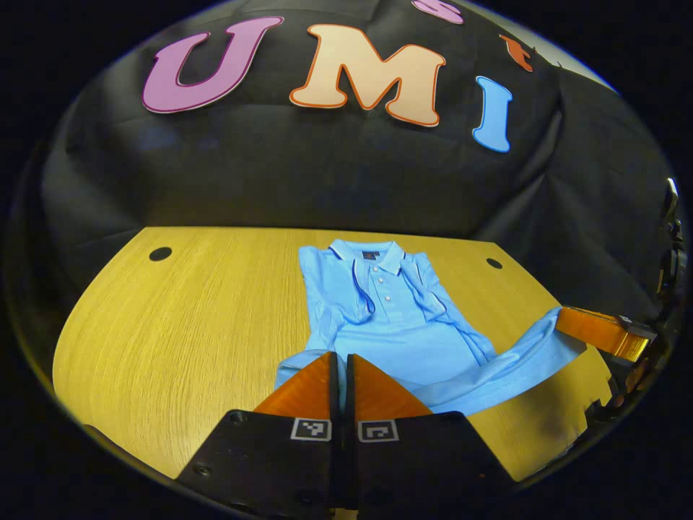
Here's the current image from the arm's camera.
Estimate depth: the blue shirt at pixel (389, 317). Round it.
32 centimetres.

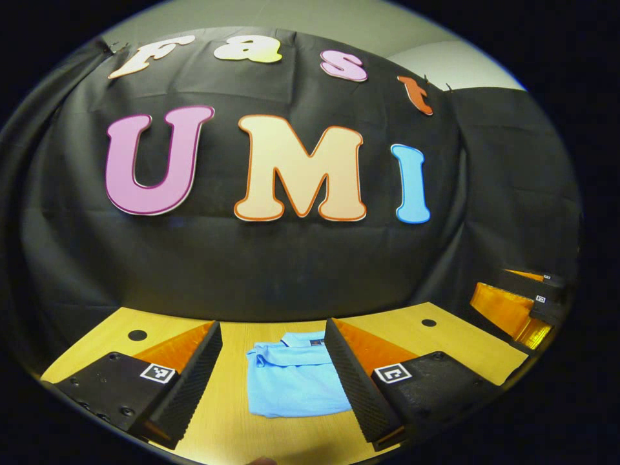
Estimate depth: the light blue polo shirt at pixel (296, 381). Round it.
28 centimetres.

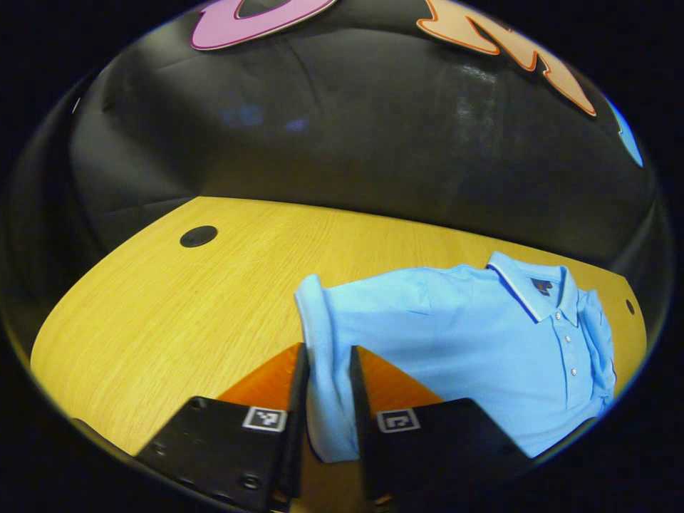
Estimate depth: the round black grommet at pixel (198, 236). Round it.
25 centimetres.

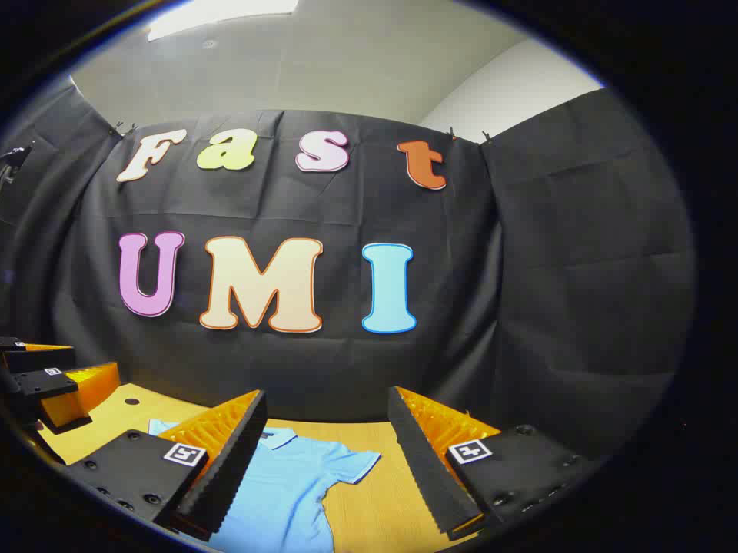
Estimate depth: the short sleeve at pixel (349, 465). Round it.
40 centimetres.

